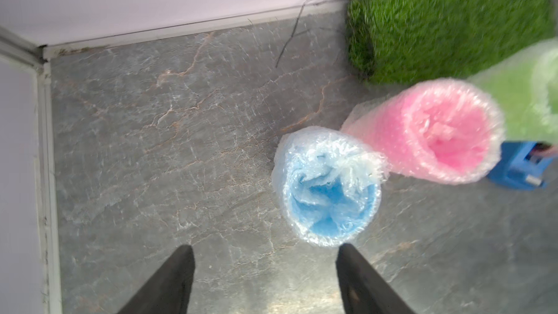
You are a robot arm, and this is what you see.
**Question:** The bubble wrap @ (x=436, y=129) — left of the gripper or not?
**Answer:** No

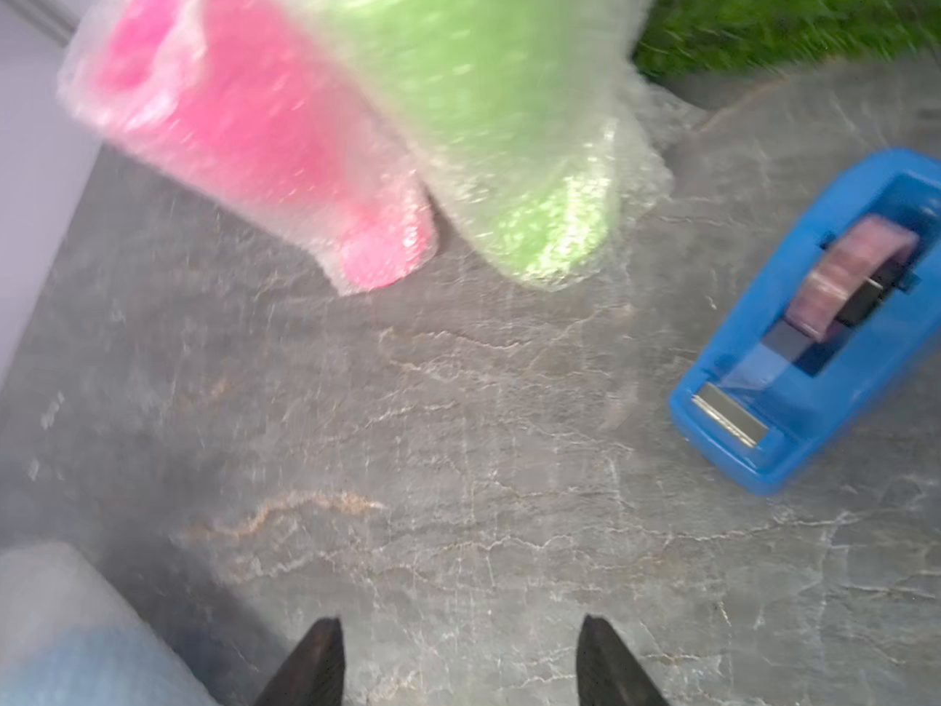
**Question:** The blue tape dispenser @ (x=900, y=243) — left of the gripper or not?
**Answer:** No

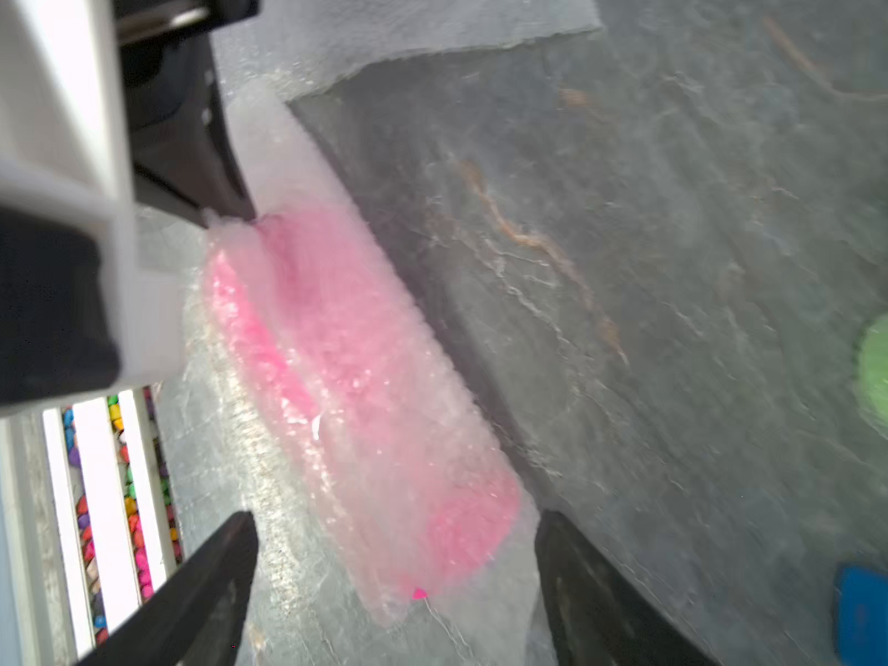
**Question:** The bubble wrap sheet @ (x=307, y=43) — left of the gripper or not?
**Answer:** Yes

